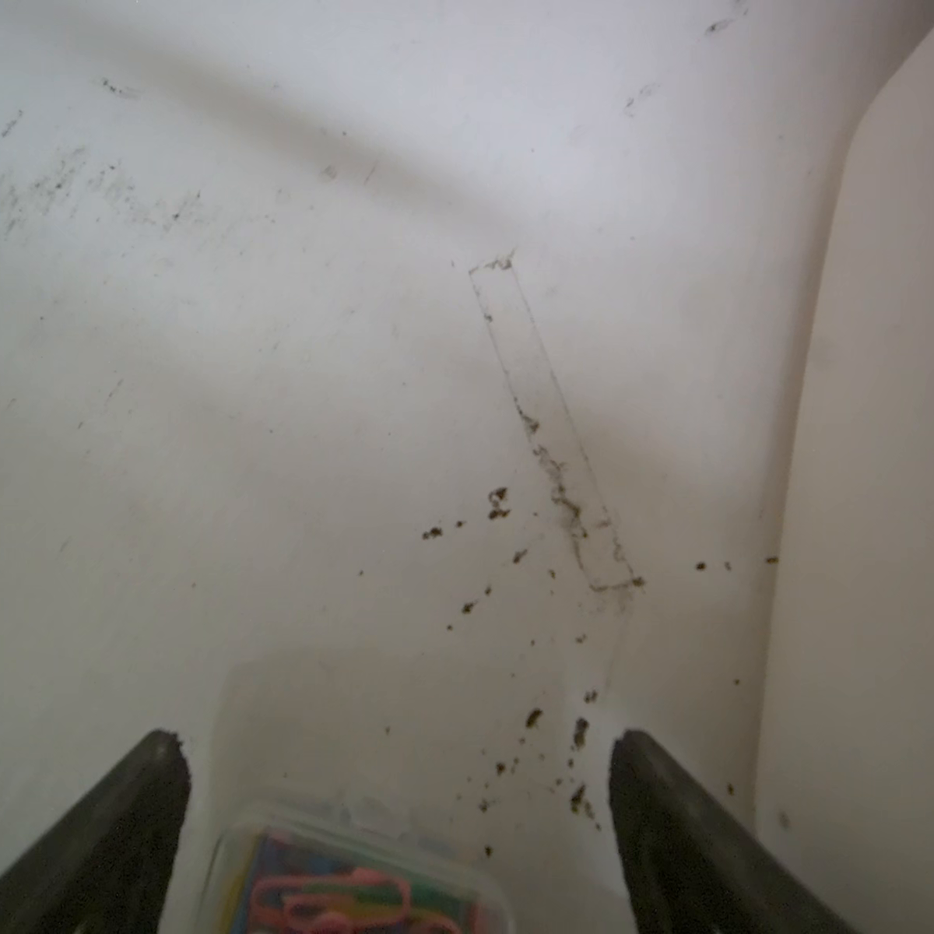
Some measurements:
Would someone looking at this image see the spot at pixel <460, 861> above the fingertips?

no

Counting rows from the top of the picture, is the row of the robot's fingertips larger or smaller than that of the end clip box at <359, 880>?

smaller

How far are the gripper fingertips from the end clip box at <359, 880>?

2.9 centimetres

